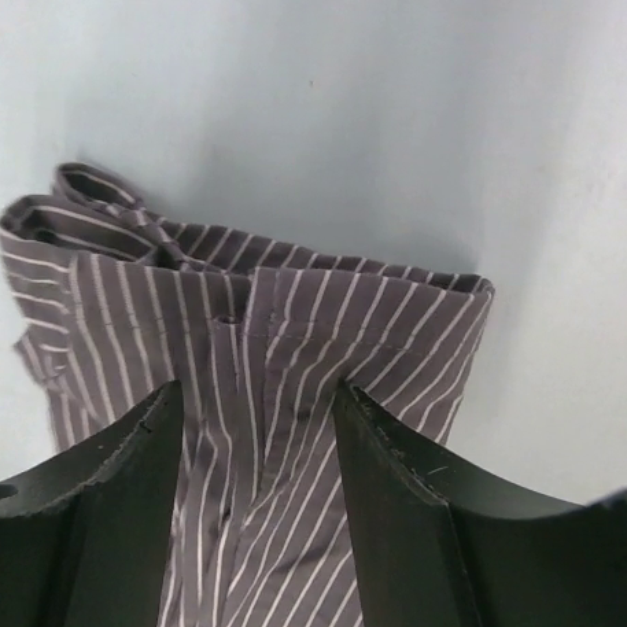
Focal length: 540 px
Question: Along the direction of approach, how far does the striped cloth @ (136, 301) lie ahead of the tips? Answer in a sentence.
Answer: Along the gripper's pointing direction, the striped cloth lies ahead of the fingertips by 0.5 inches.

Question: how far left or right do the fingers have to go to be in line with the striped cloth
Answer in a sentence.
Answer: The lateral offset of the striped cloth from the gripper fingertips is 1.1 inches to the left.

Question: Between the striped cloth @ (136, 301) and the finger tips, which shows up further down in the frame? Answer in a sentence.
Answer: In the frame, the finger tips appear further down.

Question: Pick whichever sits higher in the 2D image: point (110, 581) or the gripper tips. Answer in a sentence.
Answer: The gripper tips are higher in the 2D image.

